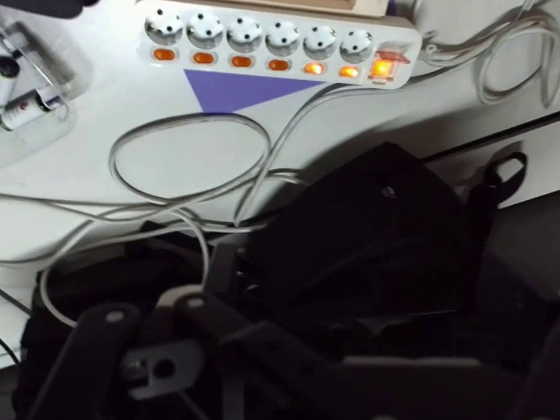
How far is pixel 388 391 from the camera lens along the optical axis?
0.084 meters

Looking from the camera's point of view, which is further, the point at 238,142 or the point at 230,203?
the point at 230,203

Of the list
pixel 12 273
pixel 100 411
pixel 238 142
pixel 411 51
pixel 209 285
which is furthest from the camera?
pixel 12 273

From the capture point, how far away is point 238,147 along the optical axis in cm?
63.1

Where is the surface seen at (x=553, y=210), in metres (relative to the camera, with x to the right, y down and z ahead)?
(0.459, 0.001, 0.765)

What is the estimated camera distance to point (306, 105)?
593 millimetres

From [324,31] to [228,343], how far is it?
0.474 metres

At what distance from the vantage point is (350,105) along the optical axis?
23.78 inches

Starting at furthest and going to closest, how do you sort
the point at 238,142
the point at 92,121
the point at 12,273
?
the point at 12,273, the point at 238,142, the point at 92,121

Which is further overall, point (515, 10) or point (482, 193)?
point (482, 193)

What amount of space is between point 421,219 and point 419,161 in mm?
161

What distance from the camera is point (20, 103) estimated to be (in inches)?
21.00

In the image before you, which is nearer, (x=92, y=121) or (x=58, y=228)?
(x=92, y=121)

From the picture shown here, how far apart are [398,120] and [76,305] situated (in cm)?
56.0

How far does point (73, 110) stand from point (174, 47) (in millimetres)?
172

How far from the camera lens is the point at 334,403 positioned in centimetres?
7.3

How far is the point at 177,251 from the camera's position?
748 millimetres

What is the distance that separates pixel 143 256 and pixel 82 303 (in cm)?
11.4

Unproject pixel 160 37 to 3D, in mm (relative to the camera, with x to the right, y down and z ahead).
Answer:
(-129, -186, 486)

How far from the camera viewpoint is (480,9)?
53.3 centimetres

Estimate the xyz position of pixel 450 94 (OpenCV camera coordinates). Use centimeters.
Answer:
(22.9, -15.6, 61.0)

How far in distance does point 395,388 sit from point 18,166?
2.128ft

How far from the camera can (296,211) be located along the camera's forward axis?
2.145ft
